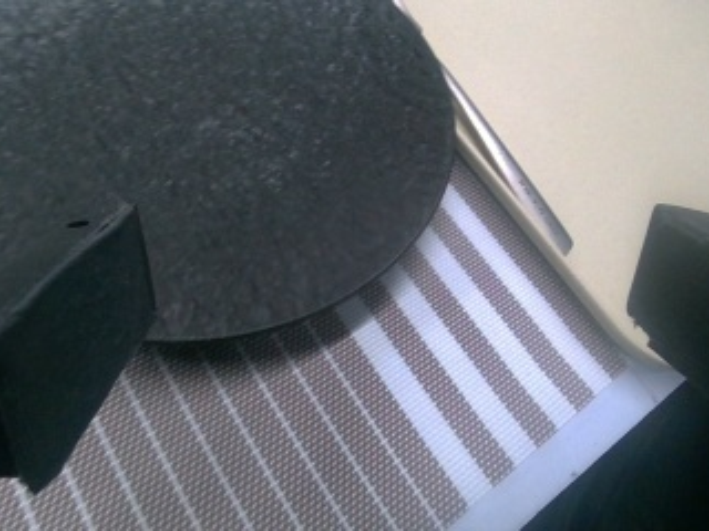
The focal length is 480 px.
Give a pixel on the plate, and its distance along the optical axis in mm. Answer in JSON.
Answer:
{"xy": [180, 155], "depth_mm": 193}

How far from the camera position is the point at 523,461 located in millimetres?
173

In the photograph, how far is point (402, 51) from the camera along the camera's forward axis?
0.730ft

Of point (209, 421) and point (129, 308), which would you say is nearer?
point (129, 308)

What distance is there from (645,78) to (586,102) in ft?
0.157

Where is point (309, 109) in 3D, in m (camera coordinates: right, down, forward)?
(-0.020, -0.069, 0.211)

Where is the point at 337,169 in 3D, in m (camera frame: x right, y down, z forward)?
(-0.007, -0.040, 0.197)

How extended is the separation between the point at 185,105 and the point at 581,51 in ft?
0.716

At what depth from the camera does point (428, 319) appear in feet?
0.624

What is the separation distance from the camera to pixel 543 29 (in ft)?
0.897

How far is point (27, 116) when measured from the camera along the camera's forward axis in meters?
0.185

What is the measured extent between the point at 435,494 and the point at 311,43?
0.200 metres

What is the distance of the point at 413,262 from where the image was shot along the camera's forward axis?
0.200m

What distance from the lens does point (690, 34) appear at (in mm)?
288

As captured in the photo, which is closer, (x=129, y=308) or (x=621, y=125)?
(x=129, y=308)

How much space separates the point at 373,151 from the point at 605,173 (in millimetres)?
122

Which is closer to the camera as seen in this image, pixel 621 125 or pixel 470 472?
pixel 470 472

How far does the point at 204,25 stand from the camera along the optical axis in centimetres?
22.3
